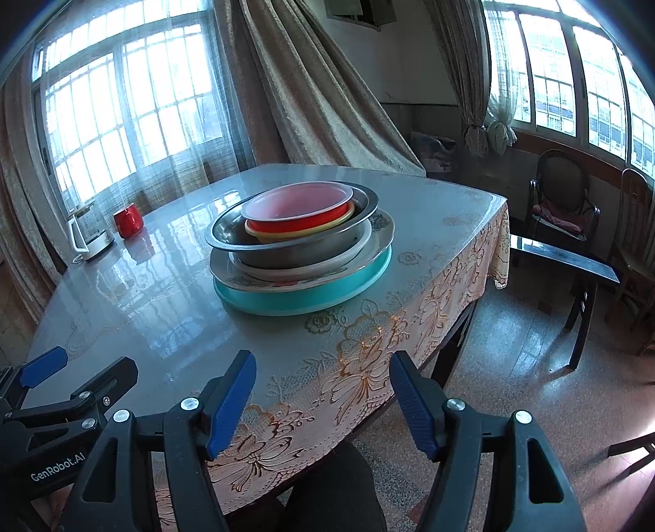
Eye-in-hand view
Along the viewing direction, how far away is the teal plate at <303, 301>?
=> 0.205 metres
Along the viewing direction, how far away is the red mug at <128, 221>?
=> 0.554 metres
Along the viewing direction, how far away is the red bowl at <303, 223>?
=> 0.207 metres
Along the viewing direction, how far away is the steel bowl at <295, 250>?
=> 0.202 metres
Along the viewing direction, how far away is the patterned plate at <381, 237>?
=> 0.233 metres
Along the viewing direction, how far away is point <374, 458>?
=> 0.756 metres
